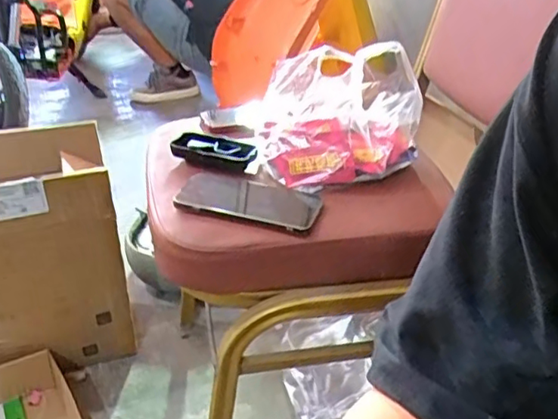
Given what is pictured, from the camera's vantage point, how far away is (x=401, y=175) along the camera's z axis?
0.77m

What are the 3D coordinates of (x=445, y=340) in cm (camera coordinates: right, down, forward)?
(10.5, 8.3, 37.7)

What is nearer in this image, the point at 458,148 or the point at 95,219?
the point at 95,219

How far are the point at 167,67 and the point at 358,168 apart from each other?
6.204ft

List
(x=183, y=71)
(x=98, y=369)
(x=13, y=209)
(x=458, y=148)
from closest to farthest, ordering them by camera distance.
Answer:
(x=13, y=209) → (x=98, y=369) → (x=458, y=148) → (x=183, y=71)

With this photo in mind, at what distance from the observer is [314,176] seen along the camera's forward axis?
75.0 centimetres

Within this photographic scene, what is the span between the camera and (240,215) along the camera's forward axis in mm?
688

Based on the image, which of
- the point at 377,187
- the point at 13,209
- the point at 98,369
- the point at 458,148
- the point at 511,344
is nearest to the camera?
the point at 511,344

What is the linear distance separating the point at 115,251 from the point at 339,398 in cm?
48.3

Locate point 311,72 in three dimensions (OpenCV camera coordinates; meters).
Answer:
(0.045, -0.186, 0.812)

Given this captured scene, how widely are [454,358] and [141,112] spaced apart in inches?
85.18

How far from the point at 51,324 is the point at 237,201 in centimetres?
53.3

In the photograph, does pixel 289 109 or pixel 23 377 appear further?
pixel 23 377

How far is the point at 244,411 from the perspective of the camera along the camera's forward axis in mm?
1076

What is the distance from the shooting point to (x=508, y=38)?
2.851 ft

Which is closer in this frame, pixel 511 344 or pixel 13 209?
pixel 511 344

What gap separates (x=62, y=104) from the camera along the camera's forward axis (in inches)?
99.42

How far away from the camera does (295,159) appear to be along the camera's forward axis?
0.77m

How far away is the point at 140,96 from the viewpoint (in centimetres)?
239.4

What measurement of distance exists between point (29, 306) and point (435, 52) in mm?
790

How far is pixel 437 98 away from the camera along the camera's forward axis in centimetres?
121.3

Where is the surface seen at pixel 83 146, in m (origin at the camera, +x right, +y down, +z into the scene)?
(-0.388, -0.125, 1.184)

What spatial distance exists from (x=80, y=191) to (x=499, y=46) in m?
0.68
